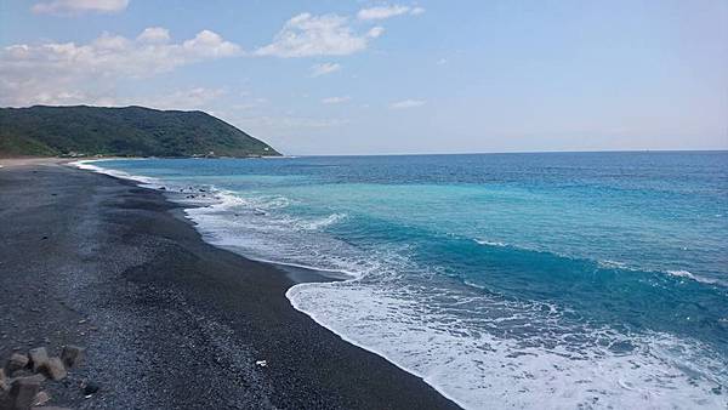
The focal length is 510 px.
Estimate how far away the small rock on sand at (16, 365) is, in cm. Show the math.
Endpoints: (12, 353), (12, 374)
True span ≈ 30.3 cm
Span in the image = 374 − 353 = 21 px
Distance from the camera = focal length × true span / span in the image = 510 × 30.3 / 21 = 735.9 cm
